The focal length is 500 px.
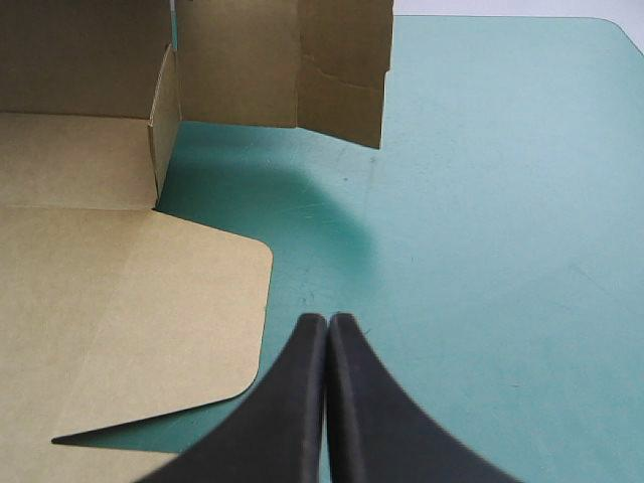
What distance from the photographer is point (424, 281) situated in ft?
1.11

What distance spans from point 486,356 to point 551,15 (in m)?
0.58

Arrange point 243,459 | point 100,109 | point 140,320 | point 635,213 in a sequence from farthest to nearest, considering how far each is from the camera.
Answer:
point 100,109 > point 635,213 > point 140,320 > point 243,459

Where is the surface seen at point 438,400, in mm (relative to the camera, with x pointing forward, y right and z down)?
(275, 65, 101)

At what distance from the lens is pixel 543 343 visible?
0.988 feet

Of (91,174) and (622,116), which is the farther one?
(622,116)

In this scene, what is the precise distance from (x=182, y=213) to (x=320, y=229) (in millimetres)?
111

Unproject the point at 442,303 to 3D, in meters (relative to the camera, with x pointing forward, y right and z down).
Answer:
(0.324, 0.079, 0.056)

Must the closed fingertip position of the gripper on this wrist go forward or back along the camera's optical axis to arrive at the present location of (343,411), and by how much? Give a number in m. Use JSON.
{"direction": "back", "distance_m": 0.042}

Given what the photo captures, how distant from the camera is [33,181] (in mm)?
416

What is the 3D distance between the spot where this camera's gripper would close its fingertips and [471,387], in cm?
18.9

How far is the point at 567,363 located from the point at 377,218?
0.16m

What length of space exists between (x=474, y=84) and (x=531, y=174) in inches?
6.55

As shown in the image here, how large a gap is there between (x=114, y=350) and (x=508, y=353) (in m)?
0.23

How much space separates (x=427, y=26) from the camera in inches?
26.59

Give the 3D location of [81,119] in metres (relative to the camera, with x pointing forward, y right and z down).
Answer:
(0.466, -0.222, -0.092)

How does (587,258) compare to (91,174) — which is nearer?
(587,258)

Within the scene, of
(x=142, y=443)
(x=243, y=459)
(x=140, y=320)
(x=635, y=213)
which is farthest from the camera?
(x=635, y=213)

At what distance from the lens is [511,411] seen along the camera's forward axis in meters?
0.27

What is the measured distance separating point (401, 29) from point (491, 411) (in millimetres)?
534

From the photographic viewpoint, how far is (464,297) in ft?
1.08

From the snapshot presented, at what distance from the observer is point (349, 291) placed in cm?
33.3

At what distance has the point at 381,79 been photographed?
366 mm

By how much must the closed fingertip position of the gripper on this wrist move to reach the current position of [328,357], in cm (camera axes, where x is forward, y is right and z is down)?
(-2.4, 0.0, -0.5)

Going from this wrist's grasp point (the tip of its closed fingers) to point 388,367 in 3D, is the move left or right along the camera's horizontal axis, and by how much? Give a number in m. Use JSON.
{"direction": "right", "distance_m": 0.038}

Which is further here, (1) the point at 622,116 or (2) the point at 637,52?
(2) the point at 637,52

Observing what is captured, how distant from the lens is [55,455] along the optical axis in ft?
0.83
